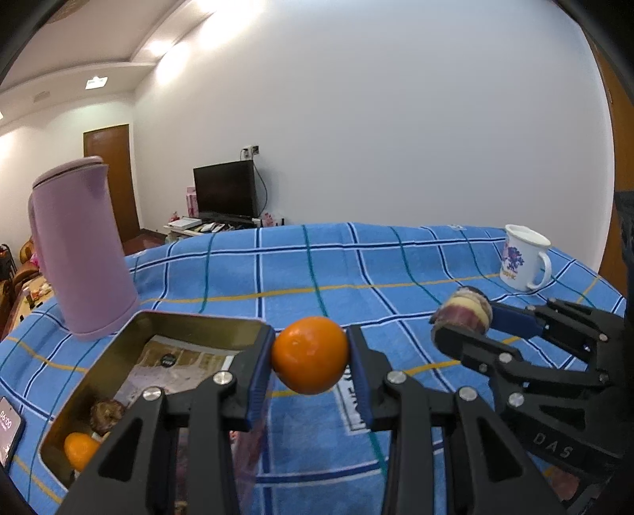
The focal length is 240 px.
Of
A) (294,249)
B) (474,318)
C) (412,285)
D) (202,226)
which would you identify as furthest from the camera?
(202,226)

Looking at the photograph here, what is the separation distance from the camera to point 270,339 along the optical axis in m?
0.106

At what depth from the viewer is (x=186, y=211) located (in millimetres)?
2451

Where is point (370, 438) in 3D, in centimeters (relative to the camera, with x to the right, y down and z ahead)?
(4.3, 12.1, 14.1)

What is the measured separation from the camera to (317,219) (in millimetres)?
1620

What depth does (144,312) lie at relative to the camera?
0.675 ft

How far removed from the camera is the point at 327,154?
140.6 cm

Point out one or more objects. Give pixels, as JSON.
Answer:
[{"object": "tall lilac jug", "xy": [79, 249]}, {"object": "dark brownish fruit", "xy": [106, 414]}, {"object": "open metal tin", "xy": [99, 372]}, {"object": "white mug", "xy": [522, 258]}, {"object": "phone", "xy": [8, 427]}]

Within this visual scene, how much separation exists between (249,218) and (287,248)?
1469 mm

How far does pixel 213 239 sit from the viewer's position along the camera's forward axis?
1.228 feet

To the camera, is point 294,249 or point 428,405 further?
point 294,249

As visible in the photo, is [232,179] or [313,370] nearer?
[313,370]

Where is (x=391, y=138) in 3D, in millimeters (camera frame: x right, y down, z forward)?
(457, -746, 1164)

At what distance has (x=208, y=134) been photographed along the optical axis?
1870mm

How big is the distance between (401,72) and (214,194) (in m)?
1.696

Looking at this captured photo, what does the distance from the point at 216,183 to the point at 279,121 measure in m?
0.740

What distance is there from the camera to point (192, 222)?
200.8cm

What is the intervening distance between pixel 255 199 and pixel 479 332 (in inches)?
68.82
